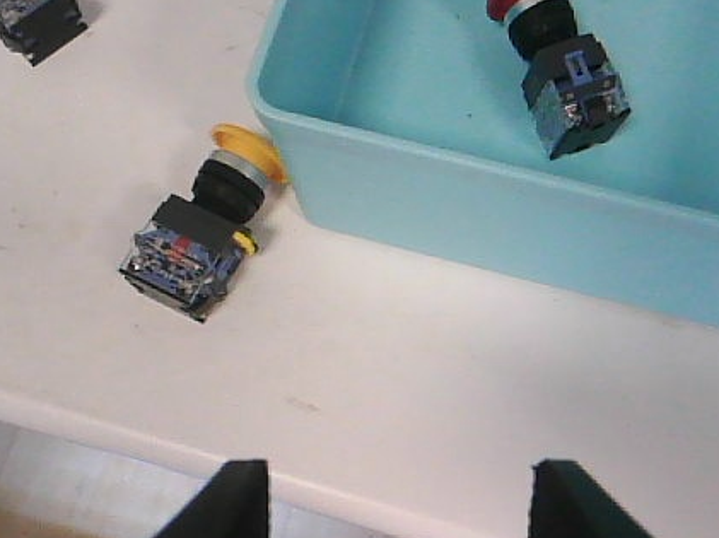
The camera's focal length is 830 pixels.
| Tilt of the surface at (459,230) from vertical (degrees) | 5 |
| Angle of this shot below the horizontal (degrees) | 68 |
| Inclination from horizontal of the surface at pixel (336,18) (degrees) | 86 |
